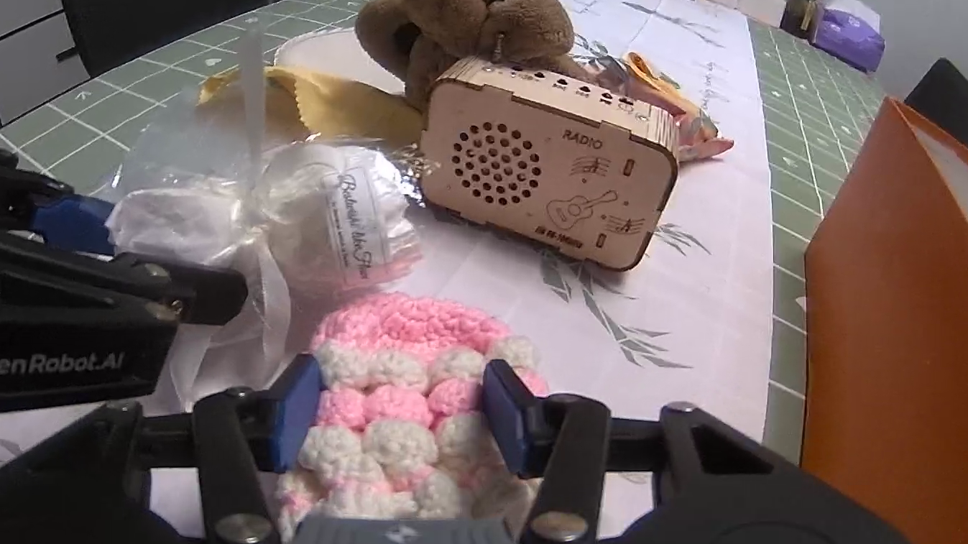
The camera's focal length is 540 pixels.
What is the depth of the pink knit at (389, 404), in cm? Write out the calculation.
Actual size ~ 1.7 cm
Edges: (365, 402), (428, 408)
Size in the image = sqrt((428 - 365)**2 + (408 - 402)**2) = 63 px
Depth = focal length * actual size / size in the image = 540 * 1.7 / 63 = 14.6 cm
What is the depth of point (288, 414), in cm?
10.4
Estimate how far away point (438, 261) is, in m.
0.243
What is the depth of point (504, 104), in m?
0.219
